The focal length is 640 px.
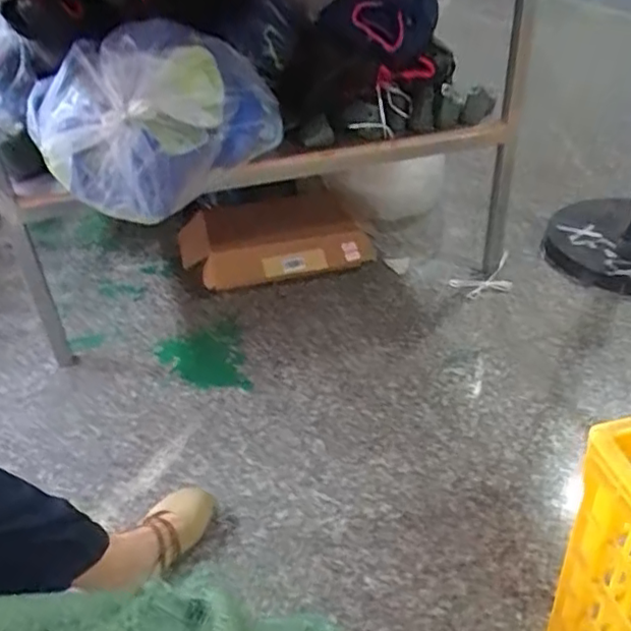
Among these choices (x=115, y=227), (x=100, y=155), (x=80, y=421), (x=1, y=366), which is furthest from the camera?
(x=115, y=227)

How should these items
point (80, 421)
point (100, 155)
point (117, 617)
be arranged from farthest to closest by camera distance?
point (80, 421)
point (100, 155)
point (117, 617)

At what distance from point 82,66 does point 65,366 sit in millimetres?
578

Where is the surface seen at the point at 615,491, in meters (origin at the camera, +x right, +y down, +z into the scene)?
(0.245, 0.143, 0.517)

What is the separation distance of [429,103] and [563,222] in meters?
0.630

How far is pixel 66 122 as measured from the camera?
105.8 cm

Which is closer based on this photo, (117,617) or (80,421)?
(117,617)

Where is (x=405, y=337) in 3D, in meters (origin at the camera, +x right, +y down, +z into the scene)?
(0.188, 0.046, 1.329)

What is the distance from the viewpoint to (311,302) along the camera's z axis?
1471 mm

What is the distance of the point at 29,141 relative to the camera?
46.68 inches

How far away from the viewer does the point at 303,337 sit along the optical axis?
4.433ft

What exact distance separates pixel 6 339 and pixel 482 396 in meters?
1.013

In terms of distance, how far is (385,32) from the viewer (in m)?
1.181

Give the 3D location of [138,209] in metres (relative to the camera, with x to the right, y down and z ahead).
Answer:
(-0.296, -0.178, 1.078)

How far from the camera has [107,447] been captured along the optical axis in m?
1.119

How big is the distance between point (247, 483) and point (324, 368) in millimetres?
314

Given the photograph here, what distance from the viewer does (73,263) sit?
65.96 inches

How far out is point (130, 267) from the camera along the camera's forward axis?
1667 millimetres

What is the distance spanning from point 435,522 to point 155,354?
0.680m

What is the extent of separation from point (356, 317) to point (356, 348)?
0.110m

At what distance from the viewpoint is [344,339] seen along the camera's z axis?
1.338m

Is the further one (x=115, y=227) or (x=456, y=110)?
(x=115, y=227)
